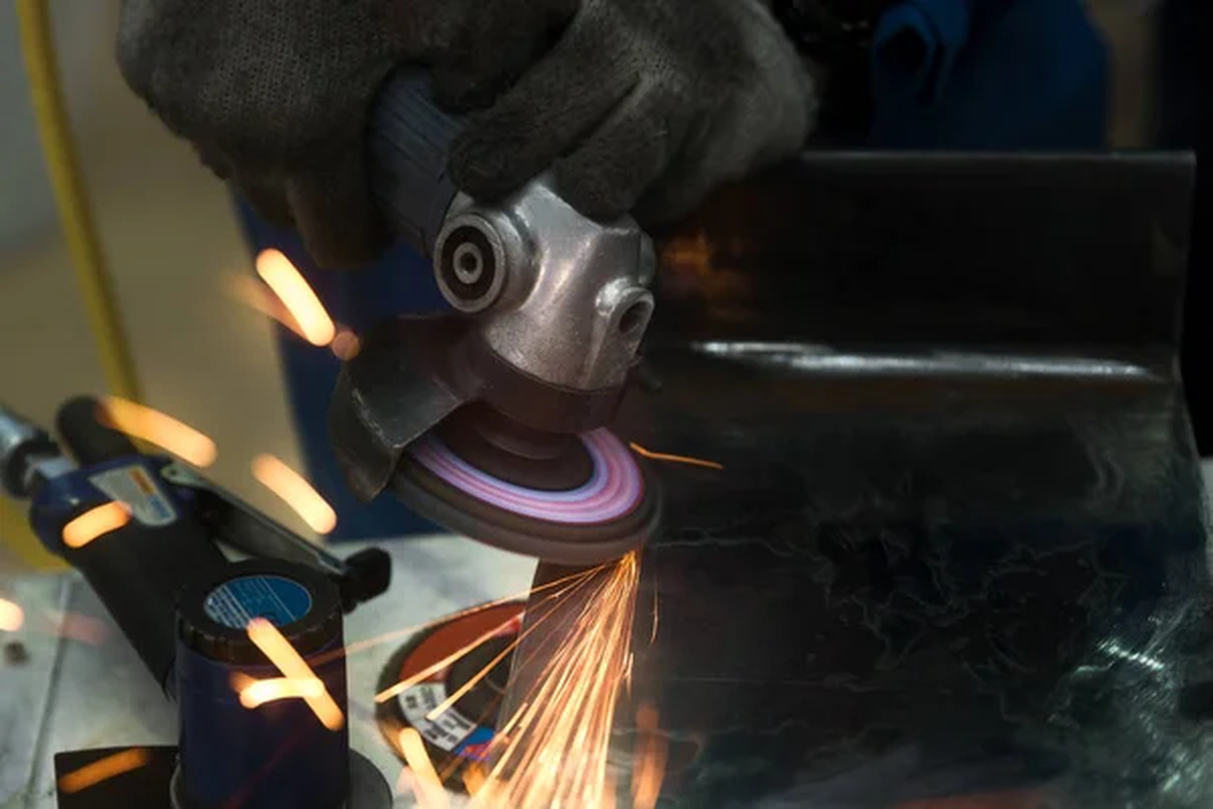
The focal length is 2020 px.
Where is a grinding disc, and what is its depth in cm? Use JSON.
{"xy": [534, 508], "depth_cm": 92.7}
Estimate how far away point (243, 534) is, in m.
1.116
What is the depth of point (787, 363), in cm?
132.2
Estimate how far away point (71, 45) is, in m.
1.351
